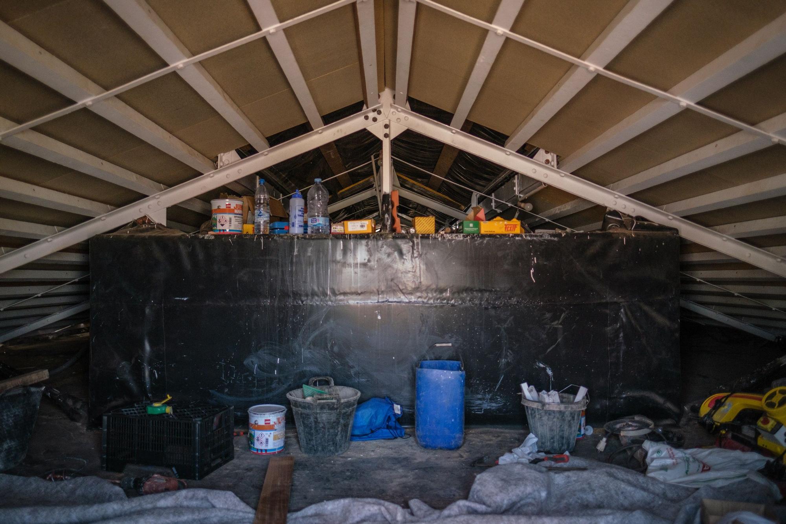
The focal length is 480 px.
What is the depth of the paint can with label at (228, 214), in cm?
345.1
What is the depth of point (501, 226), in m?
3.469
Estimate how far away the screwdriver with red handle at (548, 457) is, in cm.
267.6
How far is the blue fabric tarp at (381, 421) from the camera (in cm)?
322.9
